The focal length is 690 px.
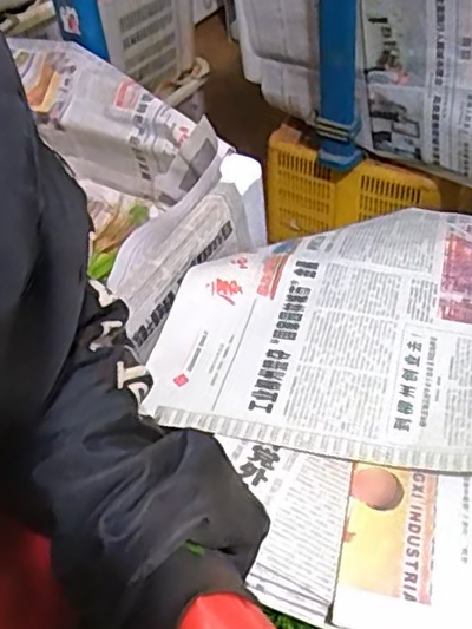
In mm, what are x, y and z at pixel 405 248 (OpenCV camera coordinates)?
(157, -61, 628)

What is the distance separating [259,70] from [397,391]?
1.097 metres

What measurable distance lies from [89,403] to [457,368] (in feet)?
0.936

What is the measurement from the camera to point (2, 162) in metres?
0.202

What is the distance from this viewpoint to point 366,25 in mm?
1171

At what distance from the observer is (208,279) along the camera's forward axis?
61.2 cm

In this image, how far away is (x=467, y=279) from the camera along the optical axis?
591mm

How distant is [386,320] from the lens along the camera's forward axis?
22.12 inches

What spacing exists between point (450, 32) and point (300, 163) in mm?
455

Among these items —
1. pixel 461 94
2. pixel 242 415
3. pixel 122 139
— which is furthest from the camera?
pixel 461 94

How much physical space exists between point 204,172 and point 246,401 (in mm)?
355

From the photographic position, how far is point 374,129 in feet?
4.300

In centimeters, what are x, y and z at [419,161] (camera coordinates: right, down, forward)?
(35.4, -29.5, 129.3)

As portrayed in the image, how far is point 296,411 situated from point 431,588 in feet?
0.484

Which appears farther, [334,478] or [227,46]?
[227,46]

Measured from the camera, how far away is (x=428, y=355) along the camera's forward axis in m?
0.534

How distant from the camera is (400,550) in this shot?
1.447ft

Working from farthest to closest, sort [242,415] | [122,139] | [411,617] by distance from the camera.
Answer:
[122,139] → [242,415] → [411,617]

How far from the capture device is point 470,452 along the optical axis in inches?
18.03

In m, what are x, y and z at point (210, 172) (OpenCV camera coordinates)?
(-0.028, -0.160, 0.779)

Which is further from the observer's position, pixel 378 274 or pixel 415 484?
pixel 378 274

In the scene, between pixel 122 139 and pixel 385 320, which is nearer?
pixel 385 320

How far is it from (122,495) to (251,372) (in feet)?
0.696
